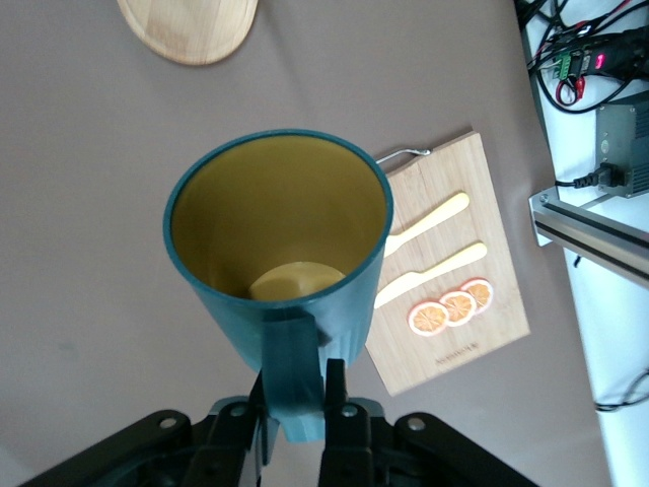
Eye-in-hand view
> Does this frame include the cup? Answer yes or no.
yes
